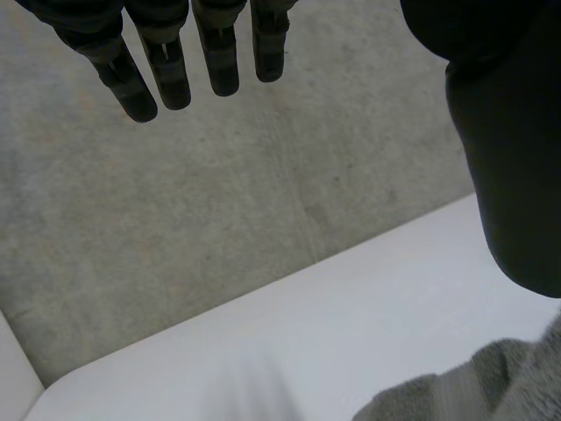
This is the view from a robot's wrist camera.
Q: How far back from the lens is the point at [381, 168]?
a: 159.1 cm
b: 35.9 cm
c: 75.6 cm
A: c
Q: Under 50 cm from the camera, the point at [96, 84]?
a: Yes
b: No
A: b
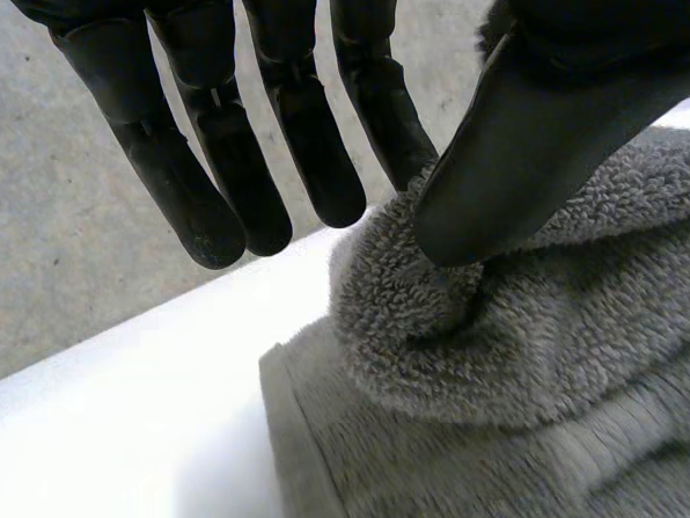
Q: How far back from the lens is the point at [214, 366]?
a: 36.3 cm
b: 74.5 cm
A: a
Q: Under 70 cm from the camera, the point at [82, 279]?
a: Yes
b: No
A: a
